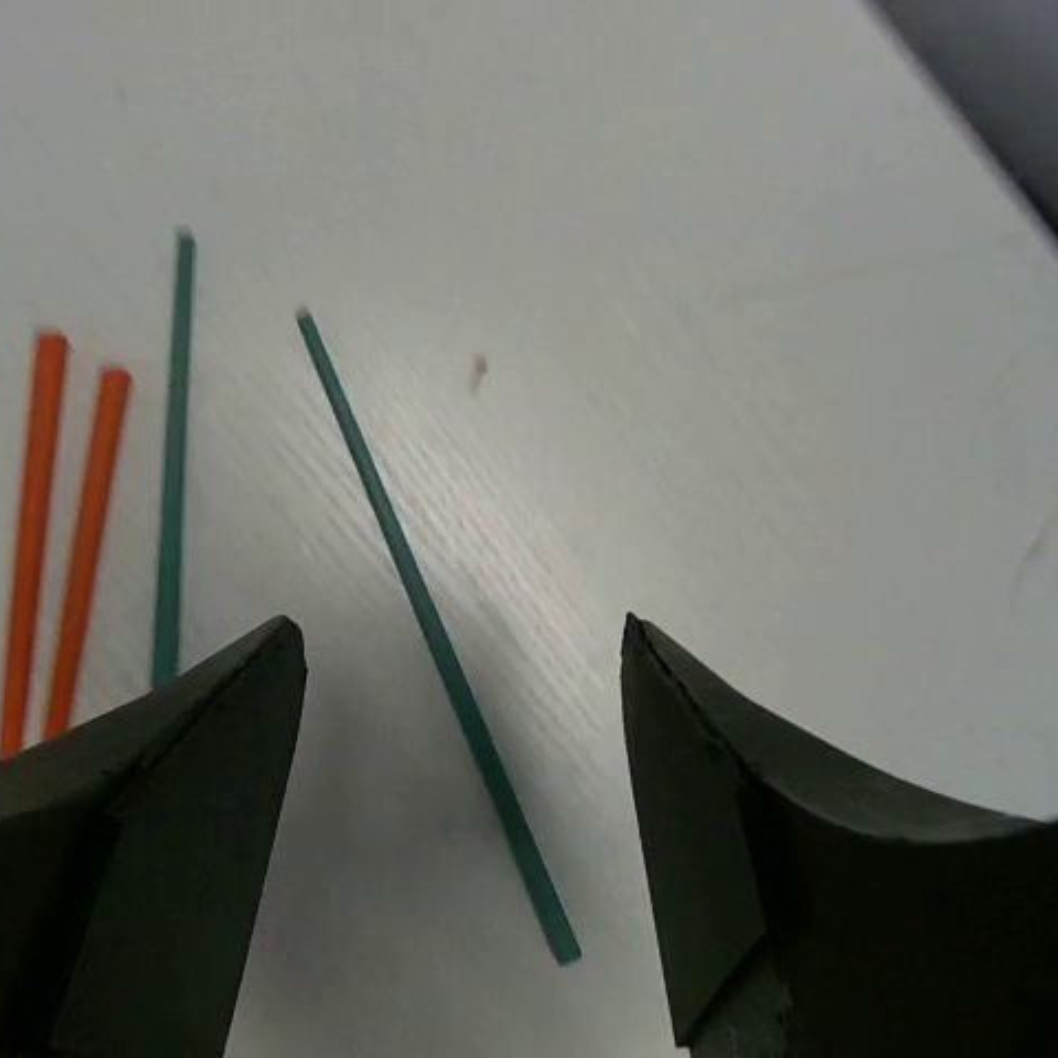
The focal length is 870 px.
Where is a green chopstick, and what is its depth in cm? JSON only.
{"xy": [538, 887], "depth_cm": 22.6}
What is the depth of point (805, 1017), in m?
0.07
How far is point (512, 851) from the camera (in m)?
0.23
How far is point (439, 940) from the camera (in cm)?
22.4
